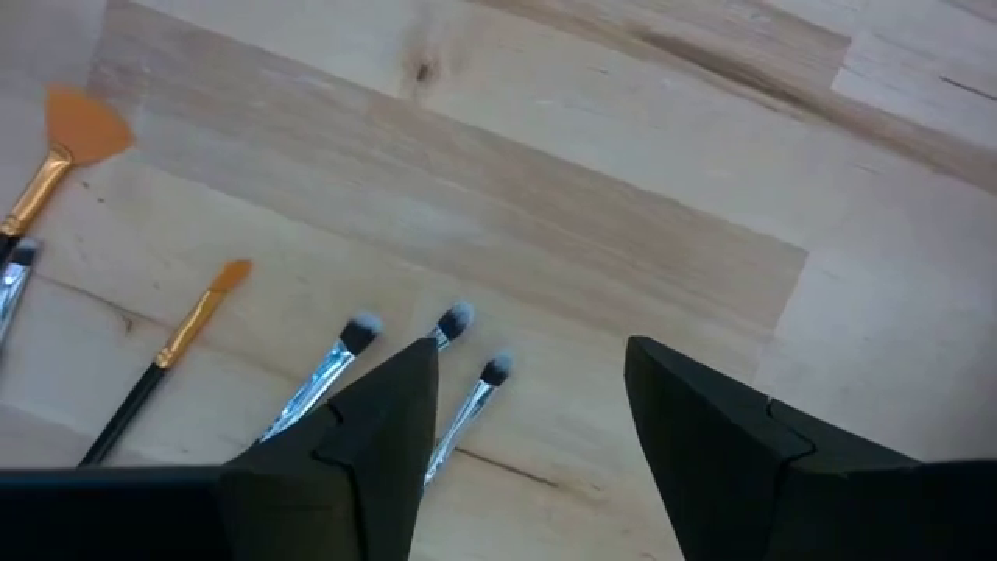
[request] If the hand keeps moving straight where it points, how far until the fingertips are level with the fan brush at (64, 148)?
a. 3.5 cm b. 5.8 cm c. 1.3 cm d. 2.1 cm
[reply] b.
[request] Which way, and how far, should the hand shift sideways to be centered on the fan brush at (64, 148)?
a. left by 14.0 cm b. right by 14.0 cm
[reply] a.
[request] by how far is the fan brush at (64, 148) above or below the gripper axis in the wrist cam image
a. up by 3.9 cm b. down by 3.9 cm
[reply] a.
